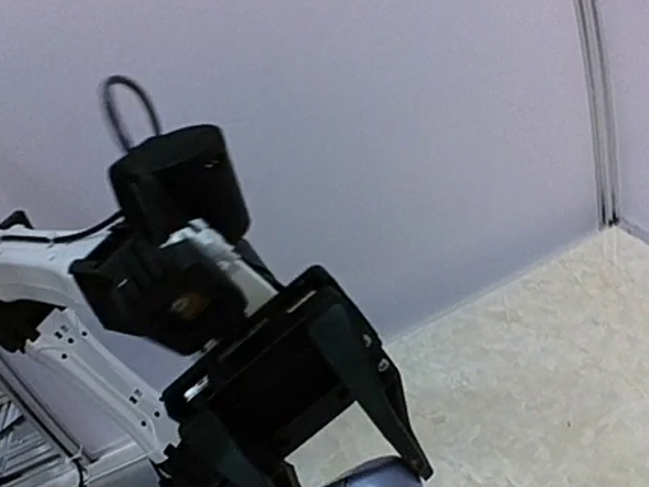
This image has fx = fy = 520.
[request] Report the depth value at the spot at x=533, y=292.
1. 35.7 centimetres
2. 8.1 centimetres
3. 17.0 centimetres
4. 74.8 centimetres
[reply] 4
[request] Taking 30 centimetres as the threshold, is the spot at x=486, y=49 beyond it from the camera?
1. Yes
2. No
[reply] 1
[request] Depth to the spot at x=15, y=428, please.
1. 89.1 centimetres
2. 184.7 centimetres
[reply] 1
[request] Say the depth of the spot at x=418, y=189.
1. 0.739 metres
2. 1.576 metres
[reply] 1
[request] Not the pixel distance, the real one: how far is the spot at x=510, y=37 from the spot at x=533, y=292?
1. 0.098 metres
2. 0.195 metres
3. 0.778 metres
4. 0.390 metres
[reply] 4
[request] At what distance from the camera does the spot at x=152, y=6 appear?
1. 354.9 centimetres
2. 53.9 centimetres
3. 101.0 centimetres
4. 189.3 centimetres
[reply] 2
